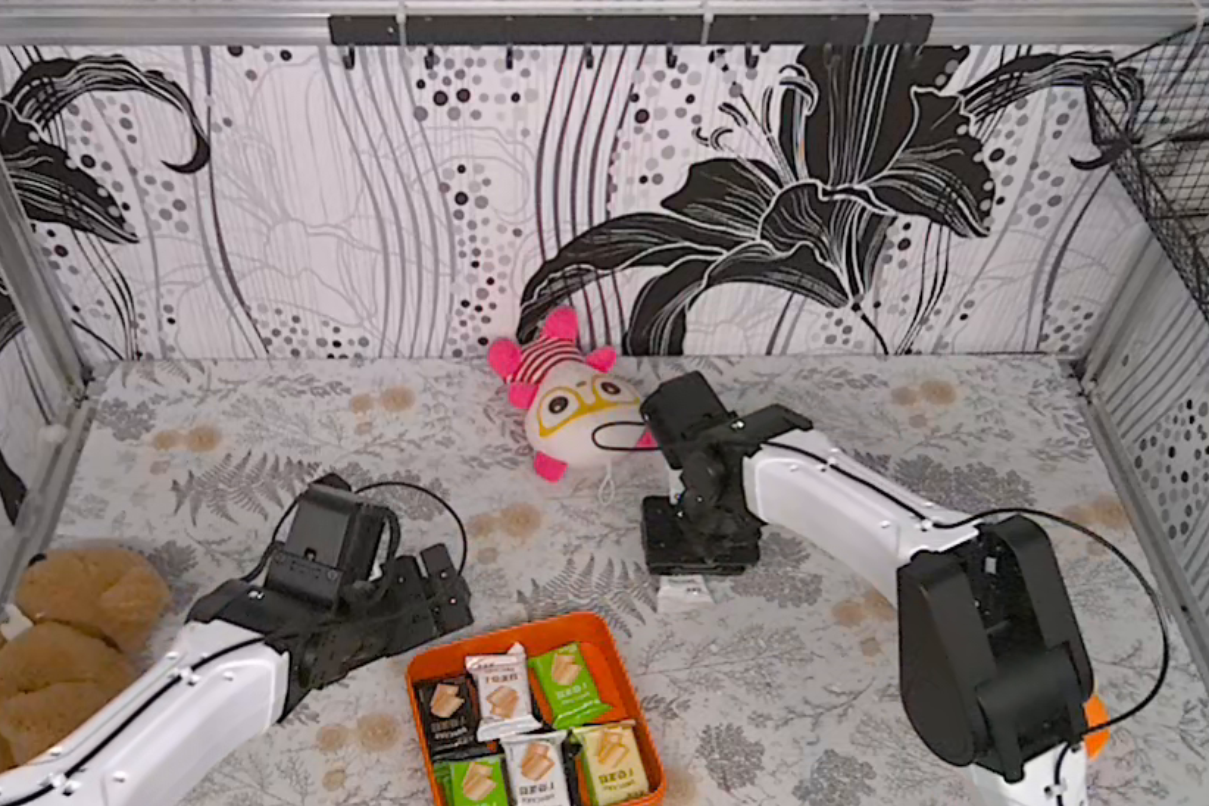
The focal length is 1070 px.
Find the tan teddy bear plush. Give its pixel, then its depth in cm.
(83, 609), 93.0 cm
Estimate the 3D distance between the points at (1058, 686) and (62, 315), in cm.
105.1
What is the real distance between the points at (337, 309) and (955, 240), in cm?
67.9
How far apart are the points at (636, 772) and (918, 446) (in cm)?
51.0
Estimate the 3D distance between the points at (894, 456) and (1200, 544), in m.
0.309
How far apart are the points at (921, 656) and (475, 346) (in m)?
0.737
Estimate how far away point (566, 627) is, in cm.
100.8
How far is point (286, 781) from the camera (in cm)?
92.6
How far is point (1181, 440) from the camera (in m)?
1.128
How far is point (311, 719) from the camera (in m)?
0.962
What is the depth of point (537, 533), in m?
1.095
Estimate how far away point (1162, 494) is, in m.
1.156
